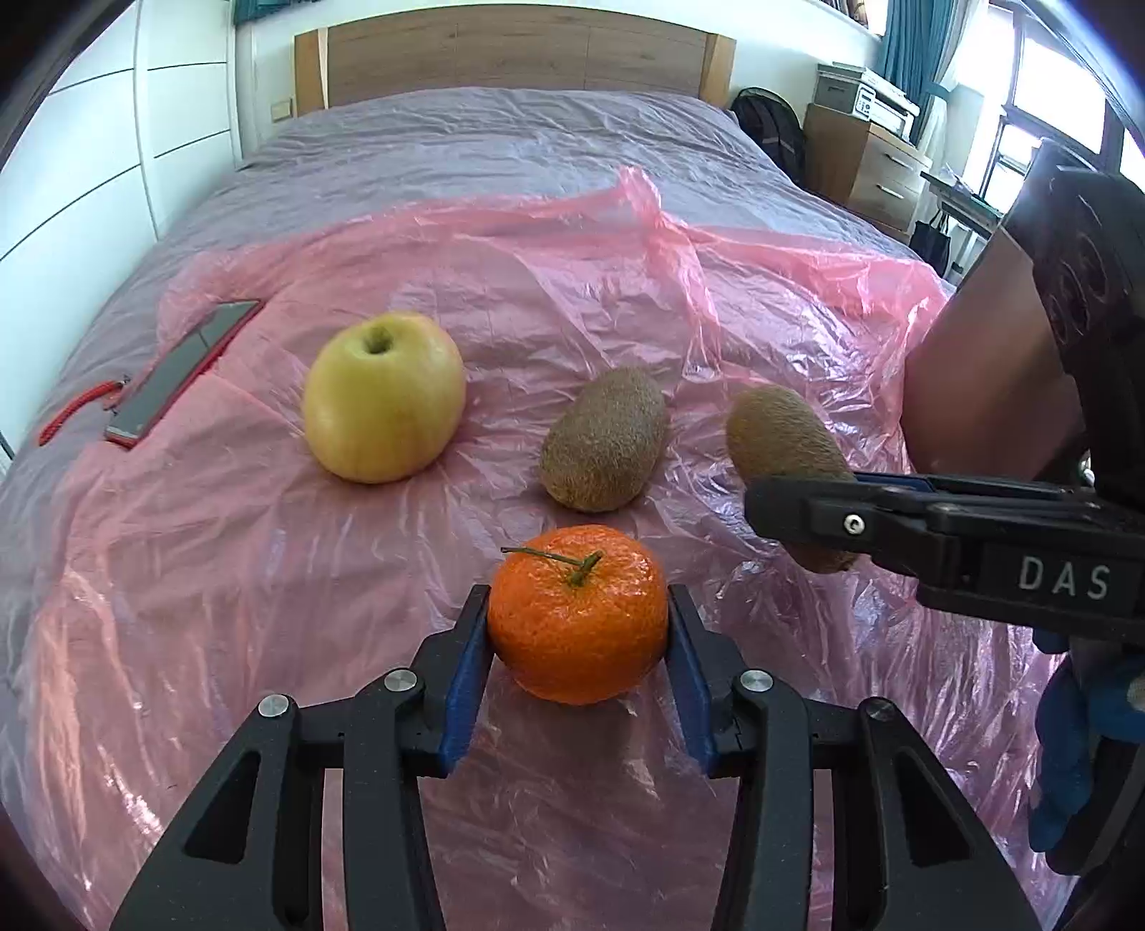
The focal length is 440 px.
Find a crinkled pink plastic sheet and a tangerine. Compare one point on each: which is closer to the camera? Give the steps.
Crinkled pink plastic sheet: pixel (224, 573), depth ~ 12.6 cm
Tangerine: pixel (578, 602), depth ~ 9.6 cm
Depths: 9.6 < 12.6
Closer to the camera: tangerine
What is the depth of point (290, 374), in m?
0.193
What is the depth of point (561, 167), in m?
0.508
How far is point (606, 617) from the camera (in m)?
0.094
